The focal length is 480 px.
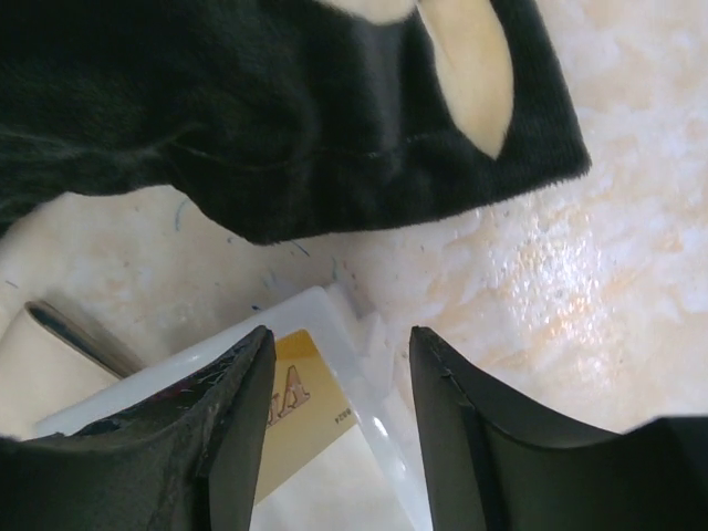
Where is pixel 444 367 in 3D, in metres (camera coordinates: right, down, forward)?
(0.020, 0.023, 0.108)

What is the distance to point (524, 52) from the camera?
196 millimetres

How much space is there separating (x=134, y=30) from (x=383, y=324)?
156mm

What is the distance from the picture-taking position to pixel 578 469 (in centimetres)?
4.6

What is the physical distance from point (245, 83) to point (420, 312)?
0.13 metres

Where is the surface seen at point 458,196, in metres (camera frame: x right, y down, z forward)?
(0.044, -0.029, 0.203)

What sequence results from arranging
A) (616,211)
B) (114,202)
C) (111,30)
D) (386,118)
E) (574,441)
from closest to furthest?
(574,441) → (111,30) → (386,118) → (616,211) → (114,202)

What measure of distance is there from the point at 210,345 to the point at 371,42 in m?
0.12

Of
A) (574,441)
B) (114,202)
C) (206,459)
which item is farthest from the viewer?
(114,202)

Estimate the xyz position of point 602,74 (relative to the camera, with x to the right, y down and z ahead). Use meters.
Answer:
(0.106, -0.081, 0.202)

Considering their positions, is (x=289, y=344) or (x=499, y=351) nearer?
(x=289, y=344)

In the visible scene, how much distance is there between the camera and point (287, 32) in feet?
0.48

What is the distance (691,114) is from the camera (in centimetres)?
20.0

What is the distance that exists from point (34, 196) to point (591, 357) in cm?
26.7

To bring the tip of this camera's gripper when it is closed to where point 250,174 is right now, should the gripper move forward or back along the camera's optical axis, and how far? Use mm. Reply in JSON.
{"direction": "forward", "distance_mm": 37}

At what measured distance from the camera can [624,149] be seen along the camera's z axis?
20.6cm

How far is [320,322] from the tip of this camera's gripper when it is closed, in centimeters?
0.9

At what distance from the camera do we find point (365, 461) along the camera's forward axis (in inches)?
9.62

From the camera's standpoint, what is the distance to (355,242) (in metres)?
0.23

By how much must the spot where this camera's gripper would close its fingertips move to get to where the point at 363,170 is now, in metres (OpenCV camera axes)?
(0.007, -0.061, 0.053)

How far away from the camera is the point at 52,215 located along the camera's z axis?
0.24 meters

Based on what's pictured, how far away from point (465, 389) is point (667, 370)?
17.8 centimetres

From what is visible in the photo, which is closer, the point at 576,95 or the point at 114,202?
the point at 576,95

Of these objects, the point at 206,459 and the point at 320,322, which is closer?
the point at 206,459

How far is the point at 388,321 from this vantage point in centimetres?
23.1

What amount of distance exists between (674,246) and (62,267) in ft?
0.97

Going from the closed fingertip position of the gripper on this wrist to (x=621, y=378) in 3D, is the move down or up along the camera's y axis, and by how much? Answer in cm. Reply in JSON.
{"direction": "down", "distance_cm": 3.2}
